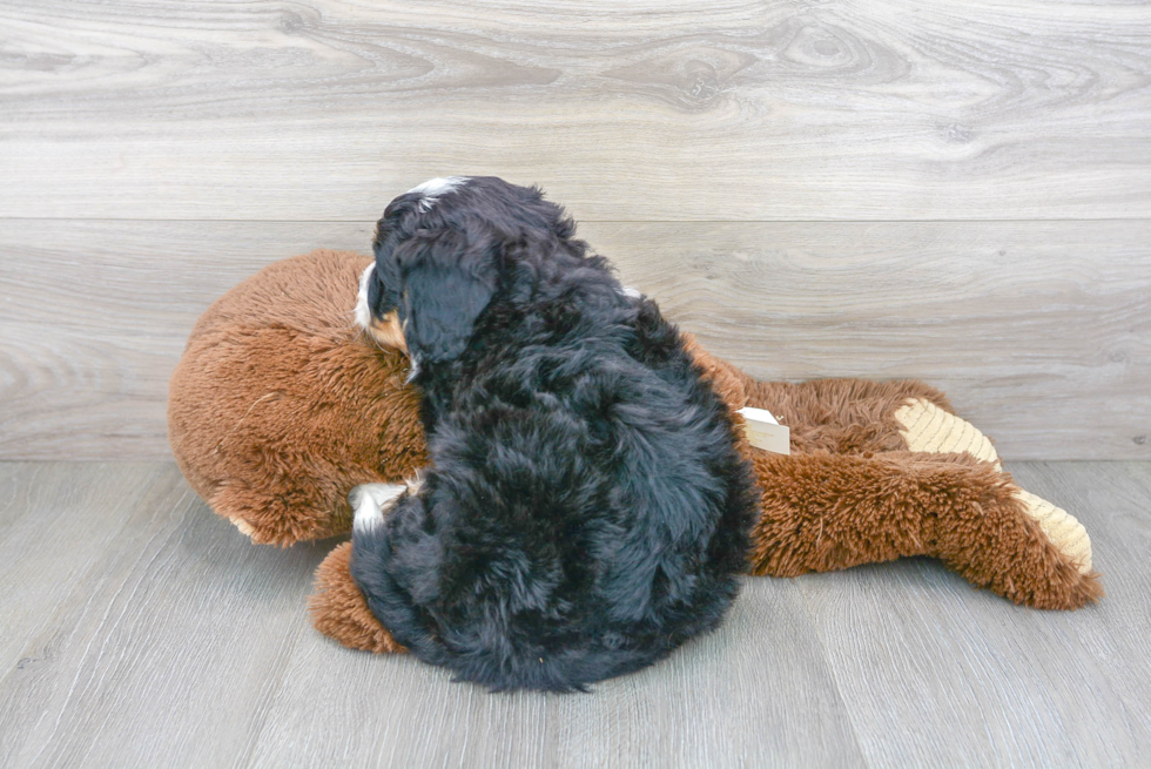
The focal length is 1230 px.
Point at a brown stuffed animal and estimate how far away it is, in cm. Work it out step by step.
Pixel: (365, 426)
Opposite edges: (175, 398), (1084, 532)
Size in pixels = √((1084 − 175)² + (532 − 398)²) = 919 px
True size ≈ 58.0 cm
Depth = focal length × true size / size in pixels = 1230 × 58.0 / 919 = 77.6 cm
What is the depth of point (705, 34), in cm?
84.4
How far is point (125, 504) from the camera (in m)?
0.901
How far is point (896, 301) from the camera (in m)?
0.913
